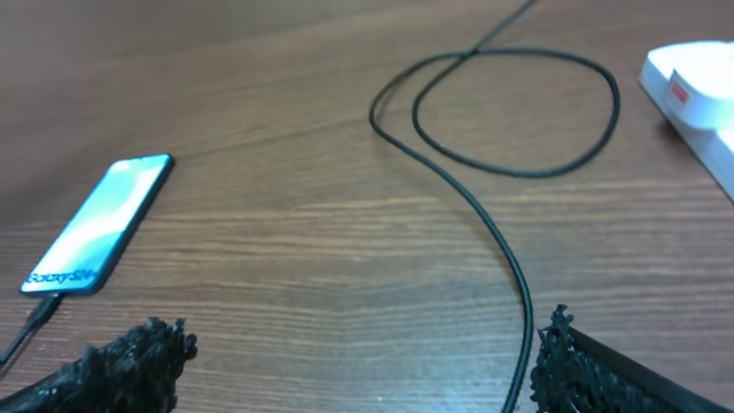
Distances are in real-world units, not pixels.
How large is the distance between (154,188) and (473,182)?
29.7 centimetres

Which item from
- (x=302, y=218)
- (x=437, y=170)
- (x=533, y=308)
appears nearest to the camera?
(x=533, y=308)

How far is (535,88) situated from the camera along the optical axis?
1.137 ft

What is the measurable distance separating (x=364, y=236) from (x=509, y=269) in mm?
102

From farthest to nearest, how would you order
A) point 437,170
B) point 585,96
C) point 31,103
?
point 31,103
point 585,96
point 437,170

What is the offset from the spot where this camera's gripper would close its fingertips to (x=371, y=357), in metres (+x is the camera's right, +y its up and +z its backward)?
(0.005, -0.054, -0.121)

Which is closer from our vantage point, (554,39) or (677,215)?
(677,215)

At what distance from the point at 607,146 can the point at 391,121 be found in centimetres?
18.1

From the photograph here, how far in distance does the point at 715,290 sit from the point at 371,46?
0.414 meters

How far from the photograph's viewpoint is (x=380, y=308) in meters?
0.235

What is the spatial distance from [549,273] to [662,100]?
7.24 inches

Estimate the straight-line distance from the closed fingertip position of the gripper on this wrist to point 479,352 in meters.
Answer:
0.136

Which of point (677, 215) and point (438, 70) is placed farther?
point (438, 70)

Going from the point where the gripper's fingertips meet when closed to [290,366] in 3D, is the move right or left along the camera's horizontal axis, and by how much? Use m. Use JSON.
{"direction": "left", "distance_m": 0.043}

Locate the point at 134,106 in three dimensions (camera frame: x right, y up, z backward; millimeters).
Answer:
(-316, 136, -509)

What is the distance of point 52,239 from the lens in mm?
351

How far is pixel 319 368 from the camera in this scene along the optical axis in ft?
0.715

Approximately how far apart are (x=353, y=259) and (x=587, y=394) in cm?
19.3

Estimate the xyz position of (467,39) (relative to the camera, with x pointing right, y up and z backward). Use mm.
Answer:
(122, 193, -434)

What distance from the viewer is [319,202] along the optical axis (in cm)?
30.8

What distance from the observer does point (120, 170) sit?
392 mm

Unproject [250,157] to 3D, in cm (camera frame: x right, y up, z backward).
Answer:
(-11.2, 4.7, -37.0)

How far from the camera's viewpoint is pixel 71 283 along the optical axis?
29.3 centimetres

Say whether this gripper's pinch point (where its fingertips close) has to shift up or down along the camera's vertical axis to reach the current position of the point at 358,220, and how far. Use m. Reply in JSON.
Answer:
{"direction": "up", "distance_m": 0.023}

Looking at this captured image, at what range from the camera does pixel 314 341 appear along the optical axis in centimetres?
23.0

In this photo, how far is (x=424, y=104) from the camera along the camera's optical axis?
14.37 inches

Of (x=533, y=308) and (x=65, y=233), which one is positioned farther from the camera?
(x=65, y=233)
